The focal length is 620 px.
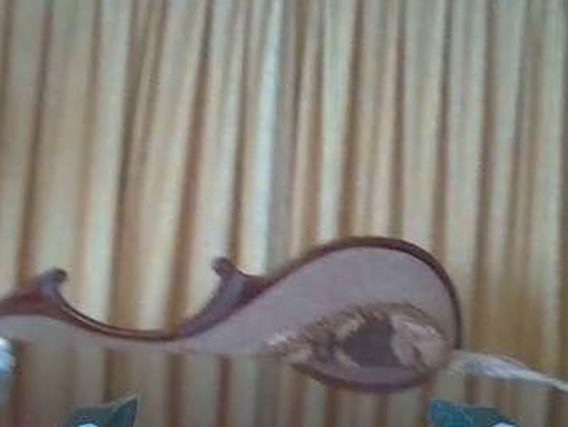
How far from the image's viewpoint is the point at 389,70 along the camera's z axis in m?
2.715

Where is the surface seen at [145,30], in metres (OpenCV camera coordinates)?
(-0.588, -0.770, 2.652)

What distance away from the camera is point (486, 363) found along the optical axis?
5.561ft

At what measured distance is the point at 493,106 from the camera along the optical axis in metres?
2.720

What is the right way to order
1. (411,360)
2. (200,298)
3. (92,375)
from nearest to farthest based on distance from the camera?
(92,375) → (411,360) → (200,298)

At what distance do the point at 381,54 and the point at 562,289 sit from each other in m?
1.254

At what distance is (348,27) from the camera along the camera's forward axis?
8.903 ft

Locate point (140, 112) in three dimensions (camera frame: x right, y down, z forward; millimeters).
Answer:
(-604, -422, 2614)

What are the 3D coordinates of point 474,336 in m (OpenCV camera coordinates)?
(0.805, 0.522, 2.605)

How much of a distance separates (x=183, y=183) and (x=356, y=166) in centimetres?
73.7

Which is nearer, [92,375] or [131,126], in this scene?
[92,375]

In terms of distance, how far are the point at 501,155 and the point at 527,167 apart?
131 millimetres

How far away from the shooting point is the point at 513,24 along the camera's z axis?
276.3 cm

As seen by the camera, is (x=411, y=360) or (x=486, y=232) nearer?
(x=411, y=360)

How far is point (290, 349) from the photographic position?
1.768m

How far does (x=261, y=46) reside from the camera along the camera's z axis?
2.651m

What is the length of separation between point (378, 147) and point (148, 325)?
4.033 ft

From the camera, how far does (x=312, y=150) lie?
2655 millimetres

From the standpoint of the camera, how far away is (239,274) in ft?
6.769

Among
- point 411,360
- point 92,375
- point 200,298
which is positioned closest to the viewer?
point 92,375

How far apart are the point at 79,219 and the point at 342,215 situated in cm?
110.8

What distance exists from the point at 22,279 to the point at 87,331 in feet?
2.304

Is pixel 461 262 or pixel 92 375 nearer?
pixel 92 375
